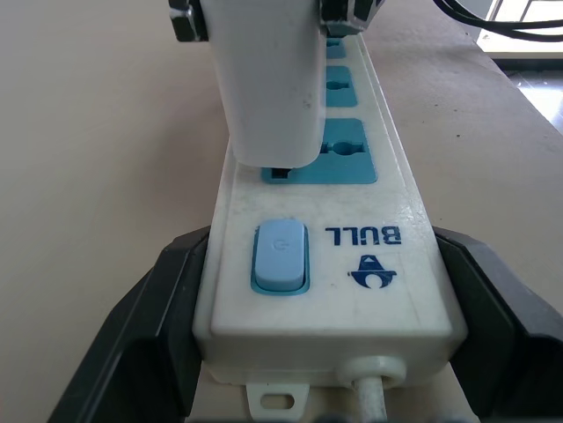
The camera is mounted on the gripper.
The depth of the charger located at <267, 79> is 7 centimeters.
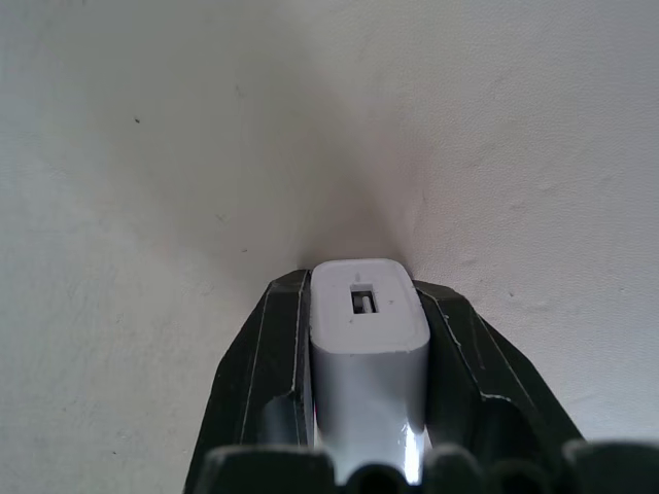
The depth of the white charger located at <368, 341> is 7 centimeters.
